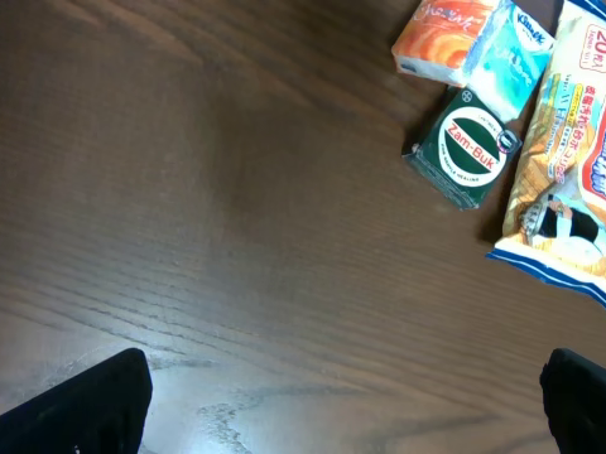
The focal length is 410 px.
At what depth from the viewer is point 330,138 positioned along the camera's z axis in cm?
28.3

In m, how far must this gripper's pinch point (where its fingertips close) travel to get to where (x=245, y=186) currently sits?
0.19

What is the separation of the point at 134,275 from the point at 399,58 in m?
0.22

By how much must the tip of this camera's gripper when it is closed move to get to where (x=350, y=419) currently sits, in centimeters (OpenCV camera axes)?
(2.6, 10.2, 19.2)

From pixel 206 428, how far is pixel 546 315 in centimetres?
27.1

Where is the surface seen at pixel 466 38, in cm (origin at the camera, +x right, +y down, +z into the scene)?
(10.3, -11.9, 24.9)

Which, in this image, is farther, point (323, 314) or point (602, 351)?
point (602, 351)

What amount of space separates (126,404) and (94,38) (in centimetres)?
24.2

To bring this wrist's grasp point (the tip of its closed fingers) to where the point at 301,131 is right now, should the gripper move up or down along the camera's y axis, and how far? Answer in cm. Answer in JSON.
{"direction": "up", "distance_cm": 9.9}

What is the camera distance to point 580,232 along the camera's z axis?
0.878 feet

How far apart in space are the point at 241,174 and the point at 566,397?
0.741 feet

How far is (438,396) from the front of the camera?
29.9 cm

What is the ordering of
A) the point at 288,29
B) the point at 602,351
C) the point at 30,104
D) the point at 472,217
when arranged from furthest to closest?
the point at 602,351
the point at 472,217
the point at 288,29
the point at 30,104

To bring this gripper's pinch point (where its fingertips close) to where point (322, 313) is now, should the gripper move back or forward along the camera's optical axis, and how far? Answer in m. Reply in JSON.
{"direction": "forward", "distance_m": 0.188}

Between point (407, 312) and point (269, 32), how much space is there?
21.7 centimetres

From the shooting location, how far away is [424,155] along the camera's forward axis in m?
0.27

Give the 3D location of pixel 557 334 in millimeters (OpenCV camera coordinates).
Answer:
(210, 90, 318)

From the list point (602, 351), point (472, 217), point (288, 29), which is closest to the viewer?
point (288, 29)

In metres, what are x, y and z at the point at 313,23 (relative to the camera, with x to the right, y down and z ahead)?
(0.008, -0.140, 0.281)

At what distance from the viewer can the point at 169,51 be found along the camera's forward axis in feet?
0.87

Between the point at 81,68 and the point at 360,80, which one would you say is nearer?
the point at 81,68

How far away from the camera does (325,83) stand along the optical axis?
0.928 feet

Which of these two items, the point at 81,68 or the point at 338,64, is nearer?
the point at 81,68

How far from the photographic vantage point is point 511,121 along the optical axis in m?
0.31

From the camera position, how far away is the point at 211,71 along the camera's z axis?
0.27 m

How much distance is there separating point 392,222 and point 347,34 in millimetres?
136

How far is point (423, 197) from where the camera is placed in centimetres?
29.6
